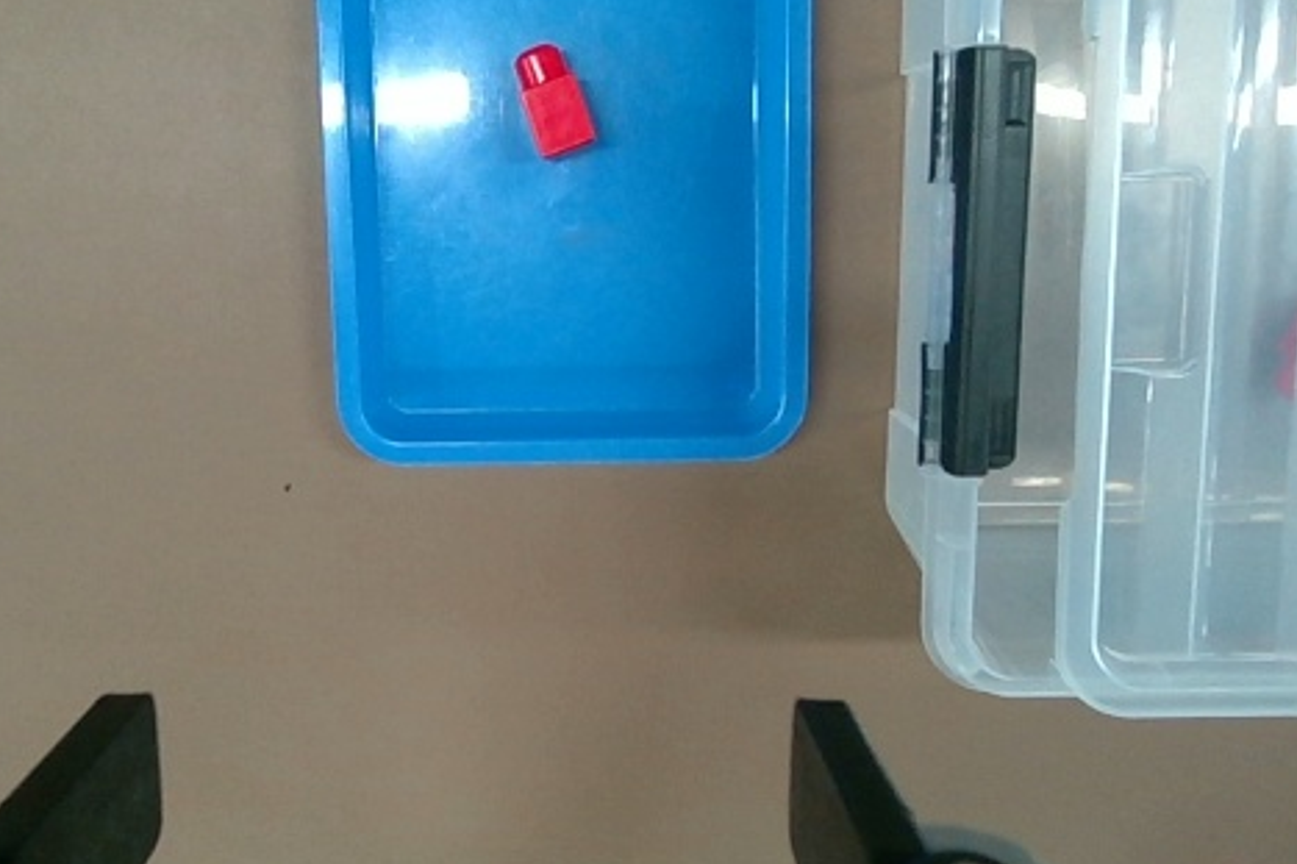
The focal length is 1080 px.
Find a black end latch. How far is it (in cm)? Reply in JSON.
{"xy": [981, 265], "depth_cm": 43.8}
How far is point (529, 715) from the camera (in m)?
0.667
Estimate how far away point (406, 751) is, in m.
0.673
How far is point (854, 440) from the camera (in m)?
0.634
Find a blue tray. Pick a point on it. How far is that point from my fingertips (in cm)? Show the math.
Where the fingertips would meet: at (474, 763), depth ≈ 16.4 cm
Blue tray: at (367, 237), depth ≈ 61.5 cm
Forward = object depth - fingertip depth = 61.5 - 16.4 = 45.1 cm
Right of the fingertips ≈ -8.9 cm
Down from the fingertips ≈ -13.0 cm
Total distance = √(forward² + right² + down²) = √(45.1² + (-8.9)² + (-13.0)²) = 47.8 cm
